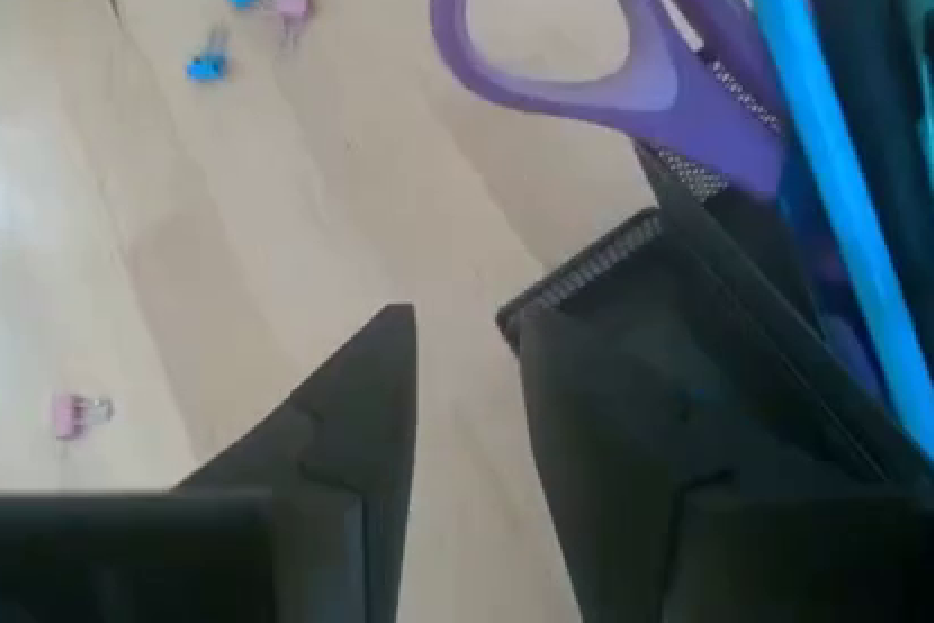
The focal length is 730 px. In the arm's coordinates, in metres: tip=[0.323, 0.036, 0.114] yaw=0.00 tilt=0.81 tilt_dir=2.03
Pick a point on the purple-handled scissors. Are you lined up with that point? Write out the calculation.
Purple-handled scissors: pixel (665, 102)
Spot straight below the gripper: (625, 408)
Offset right in the image ≈ 0.028 m
Offset up in the image ≈ 0.040 m
Image right, in the arm's axes = (cos(yaw), sin(yaw)) = (cos(0.00), sin(0.00)) = (1.000, 0.000)
Image up, in the arm's axes = (-sin(yaw), cos(yaw)) = (0.000, 1.000)
Move = offset right × image right + offset up × image up = 0.028 × (1.000, 0.000) + 0.040 × (0.000, 1.000) = (0.028, 0.040) m
New position = tip + move = (0.323, 0.036) + (0.028, 0.040) = (0.351, 0.076) m
Length of the move = √(0.028² + 0.040²) = 0.049 m
Lined up (within 0.02 m)? 0.049 ≥ 0.02, so no
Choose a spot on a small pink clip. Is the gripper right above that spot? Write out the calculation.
Small pink clip: pixel (79, 412)
Spot straight below the gripper: (625, 408)
Offset right in the image ≈ -0.207 m
Offset up in the image ≈ 0.003 m
Image right, in the arm's axes = (cos(yaw), sin(yaw)) = (cos(0.00), sin(0.00)) = (1.000, 0.000)
Image up, in the arm's axes = (-sin(yaw), cos(yaw)) = (0.000, 1.000)
Move = offset right × image right + offset up × image up = -0.207 × (1.000, 0.000) + 0.003 × (0.000, 1.000) = (-0.207, 0.003) m
New position = tip + move = (0.323, 0.036) + (-0.207, 0.003) = (0.116, 0.039) m
Length of the move = √((-0.207)² + 0.003²) = 0.207 m
Lined up (within 0.02 m)? 0.207 ≥ 0.02, so no
